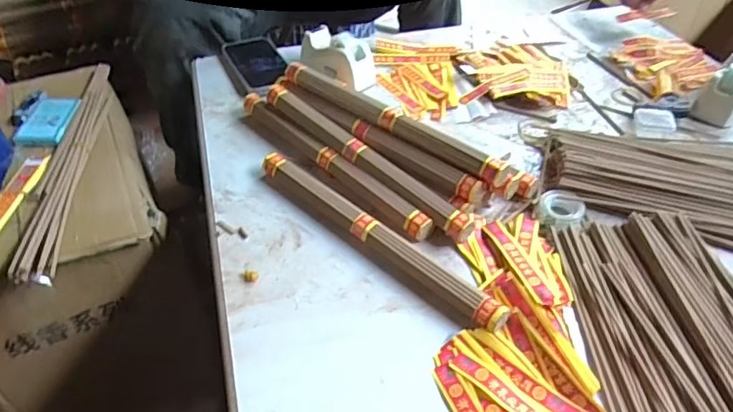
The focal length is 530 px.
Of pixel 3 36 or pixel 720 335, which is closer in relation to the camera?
pixel 720 335

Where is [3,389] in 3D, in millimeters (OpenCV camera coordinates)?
(-442, 223, 650)

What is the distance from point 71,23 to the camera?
115.3 cm

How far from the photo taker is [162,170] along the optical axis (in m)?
1.271

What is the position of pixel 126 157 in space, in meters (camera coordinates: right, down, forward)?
(-0.323, -0.066, 0.718)

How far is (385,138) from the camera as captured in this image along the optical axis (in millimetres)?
609

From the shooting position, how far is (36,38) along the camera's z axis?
1.128m

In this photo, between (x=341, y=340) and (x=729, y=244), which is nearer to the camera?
(x=341, y=340)

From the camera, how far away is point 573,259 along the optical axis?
20.42 inches

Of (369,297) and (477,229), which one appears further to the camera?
(477,229)

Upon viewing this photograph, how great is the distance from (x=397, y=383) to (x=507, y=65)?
0.516 metres

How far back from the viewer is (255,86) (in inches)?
29.45

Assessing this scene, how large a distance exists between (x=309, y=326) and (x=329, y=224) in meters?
0.124

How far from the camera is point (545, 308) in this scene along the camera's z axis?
0.475 metres

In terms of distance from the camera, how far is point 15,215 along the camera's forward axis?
606 mm

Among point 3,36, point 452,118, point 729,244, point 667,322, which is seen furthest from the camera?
point 3,36

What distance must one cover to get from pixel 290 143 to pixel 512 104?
307mm

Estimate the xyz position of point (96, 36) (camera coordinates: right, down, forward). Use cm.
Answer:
(-60.1, -37.9, 119.0)

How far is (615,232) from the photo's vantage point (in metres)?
0.533

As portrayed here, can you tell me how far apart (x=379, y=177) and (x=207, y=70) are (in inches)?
14.55

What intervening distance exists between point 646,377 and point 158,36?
32.45 inches

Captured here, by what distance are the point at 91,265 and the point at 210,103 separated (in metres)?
0.266

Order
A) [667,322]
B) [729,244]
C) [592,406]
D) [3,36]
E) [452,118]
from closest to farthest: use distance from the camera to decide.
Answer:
[592,406]
[667,322]
[729,244]
[452,118]
[3,36]
